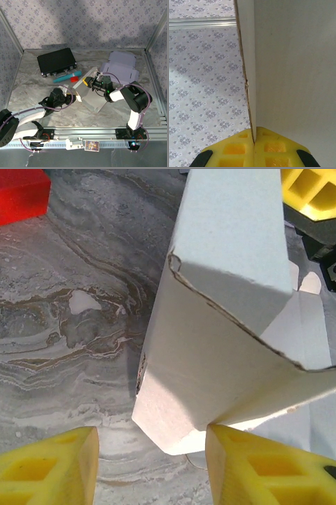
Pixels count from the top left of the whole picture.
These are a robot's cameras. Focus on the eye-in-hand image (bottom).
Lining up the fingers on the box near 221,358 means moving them 18 millimeters to the right and 37 millimeters up.
